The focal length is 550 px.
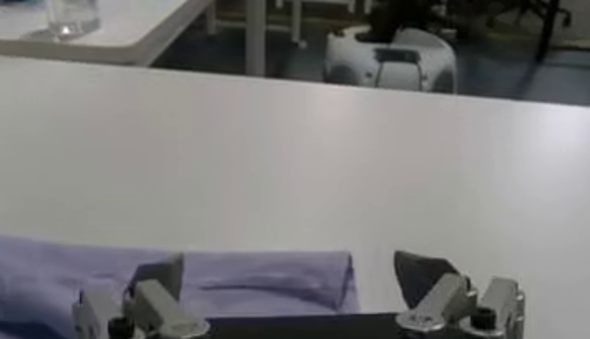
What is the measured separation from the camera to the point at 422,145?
20.15 inches

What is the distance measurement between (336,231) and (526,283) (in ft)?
0.433

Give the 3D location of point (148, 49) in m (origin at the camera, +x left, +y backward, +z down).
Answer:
(0.202, -0.770, -0.166)

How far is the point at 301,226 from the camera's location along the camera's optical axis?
0.401m

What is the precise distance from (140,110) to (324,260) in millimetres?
285

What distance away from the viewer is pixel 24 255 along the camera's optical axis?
368 mm

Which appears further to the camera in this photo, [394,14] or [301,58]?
[301,58]

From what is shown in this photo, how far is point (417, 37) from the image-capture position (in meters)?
2.413

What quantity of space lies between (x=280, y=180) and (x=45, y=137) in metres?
0.225

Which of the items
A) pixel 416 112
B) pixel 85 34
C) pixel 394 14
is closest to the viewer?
pixel 416 112

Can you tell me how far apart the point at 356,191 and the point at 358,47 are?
1.924 metres

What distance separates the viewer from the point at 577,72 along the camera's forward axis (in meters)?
2.920

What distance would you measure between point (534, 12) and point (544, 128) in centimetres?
342.5

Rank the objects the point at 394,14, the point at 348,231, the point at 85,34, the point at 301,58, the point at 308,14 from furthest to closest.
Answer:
1. the point at 308,14
2. the point at 301,58
3. the point at 394,14
4. the point at 85,34
5. the point at 348,231

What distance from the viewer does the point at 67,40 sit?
0.725 m

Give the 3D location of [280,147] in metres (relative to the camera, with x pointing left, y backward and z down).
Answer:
(0.013, -0.503, -0.020)

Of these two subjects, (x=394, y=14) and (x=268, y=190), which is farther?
(x=394, y=14)

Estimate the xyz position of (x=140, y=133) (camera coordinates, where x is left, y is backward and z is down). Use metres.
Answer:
(0.144, -0.517, -0.033)

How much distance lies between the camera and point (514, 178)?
0.467m

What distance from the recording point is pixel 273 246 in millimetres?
382

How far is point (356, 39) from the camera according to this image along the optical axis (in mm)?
2381

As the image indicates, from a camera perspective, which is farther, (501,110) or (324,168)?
(501,110)

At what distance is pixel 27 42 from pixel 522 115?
2.014 feet
